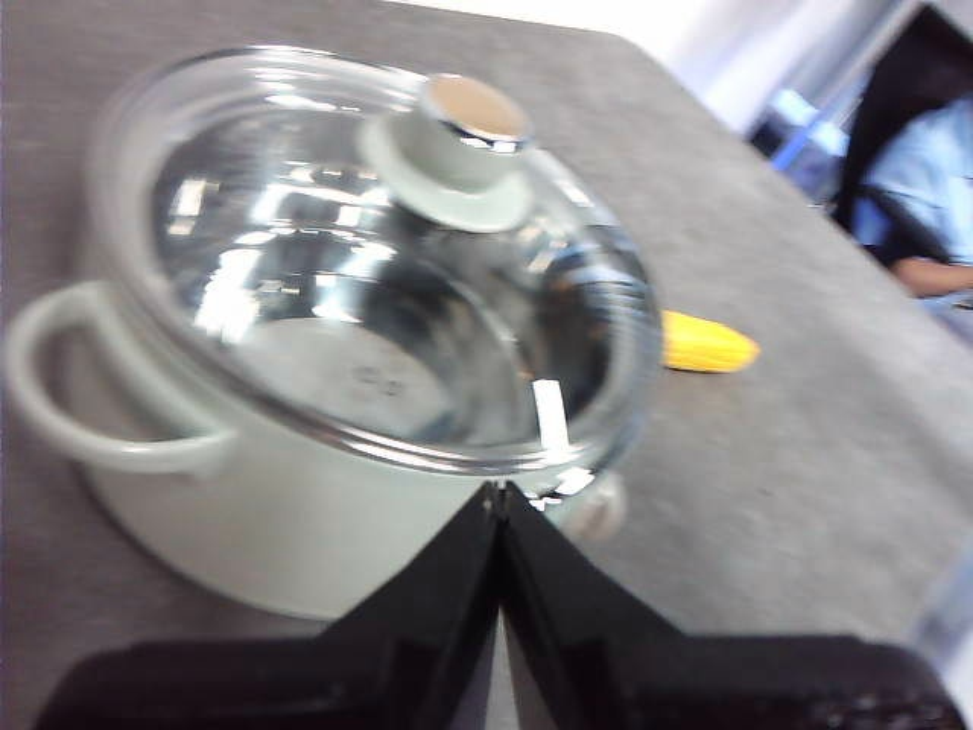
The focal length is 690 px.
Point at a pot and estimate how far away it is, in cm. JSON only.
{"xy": [259, 519], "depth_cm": 23.3}
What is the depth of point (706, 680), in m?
0.053
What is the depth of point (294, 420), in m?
0.205
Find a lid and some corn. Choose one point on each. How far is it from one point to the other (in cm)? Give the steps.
Lid: at (364, 259), depth ≈ 38.2 cm
Corn: at (704, 342), depth ≈ 53.5 cm
Gap in the image plane ≈ 23.8 cm
Depth gap = 53.5 − 38.2 = 15.3 cm
Total distance = √(gap in the image plane² + depth gap²) = √(23.8² + 15.3²) = 28.3 cm
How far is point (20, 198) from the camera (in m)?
0.390
